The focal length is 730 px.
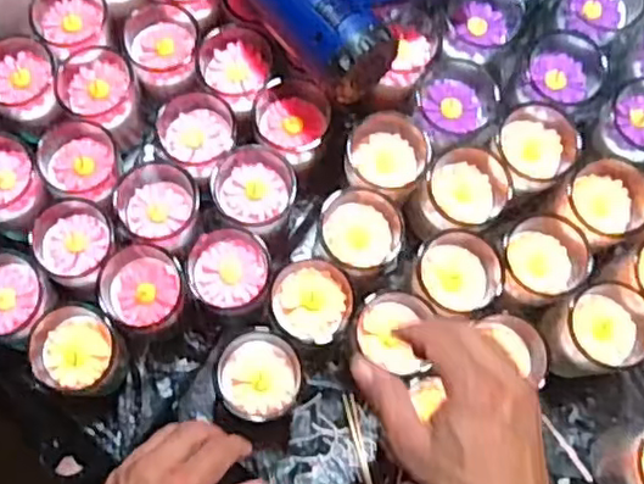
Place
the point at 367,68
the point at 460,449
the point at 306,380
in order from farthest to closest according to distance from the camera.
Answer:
1. the point at 306,380
2. the point at 367,68
3. the point at 460,449

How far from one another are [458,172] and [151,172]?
0.927 ft

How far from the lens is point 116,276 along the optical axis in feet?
2.005

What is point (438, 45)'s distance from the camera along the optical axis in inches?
27.01

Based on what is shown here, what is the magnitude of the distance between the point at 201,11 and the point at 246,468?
425 millimetres

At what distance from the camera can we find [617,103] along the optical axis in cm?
67.5

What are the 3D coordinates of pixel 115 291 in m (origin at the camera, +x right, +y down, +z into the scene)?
(-0.176, 0.042, 0.609)

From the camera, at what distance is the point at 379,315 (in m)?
0.618

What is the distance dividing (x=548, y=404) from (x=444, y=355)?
0.949 feet

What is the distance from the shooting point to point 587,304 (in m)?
0.631

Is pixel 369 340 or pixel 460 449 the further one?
pixel 369 340

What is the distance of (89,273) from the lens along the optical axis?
60.7cm

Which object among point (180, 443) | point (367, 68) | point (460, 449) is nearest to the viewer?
point (460, 449)

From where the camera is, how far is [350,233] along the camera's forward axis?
24.98 inches

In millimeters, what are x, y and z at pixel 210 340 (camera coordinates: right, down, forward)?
(-105, 92, 676)

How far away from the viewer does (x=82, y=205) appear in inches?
24.30

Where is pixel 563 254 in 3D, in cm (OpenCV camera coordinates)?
(20.5, 1.0, 65.5)

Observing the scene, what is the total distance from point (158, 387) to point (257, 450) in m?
0.105

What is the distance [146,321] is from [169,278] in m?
0.041

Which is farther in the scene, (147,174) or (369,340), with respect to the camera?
(147,174)

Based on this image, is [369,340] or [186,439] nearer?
[186,439]

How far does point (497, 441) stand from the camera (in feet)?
1.345

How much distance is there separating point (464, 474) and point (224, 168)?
340 millimetres
